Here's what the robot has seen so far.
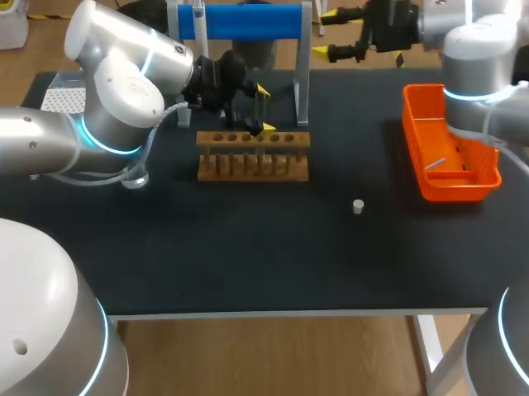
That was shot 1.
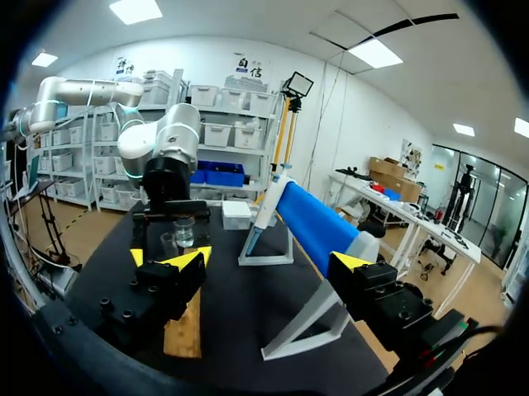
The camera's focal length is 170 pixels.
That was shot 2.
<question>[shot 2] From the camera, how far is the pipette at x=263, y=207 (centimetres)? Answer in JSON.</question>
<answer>{"estimate_cm": 35.3}</answer>
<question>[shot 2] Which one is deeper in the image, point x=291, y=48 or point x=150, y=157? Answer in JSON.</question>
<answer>{"estimate": "point x=291, y=48"}</answer>
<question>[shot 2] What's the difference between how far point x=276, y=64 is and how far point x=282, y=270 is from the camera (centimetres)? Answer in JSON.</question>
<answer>{"estimate_cm": 156.4}</answer>
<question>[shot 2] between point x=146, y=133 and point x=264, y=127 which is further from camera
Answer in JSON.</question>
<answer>{"estimate": "point x=264, y=127"}</answer>
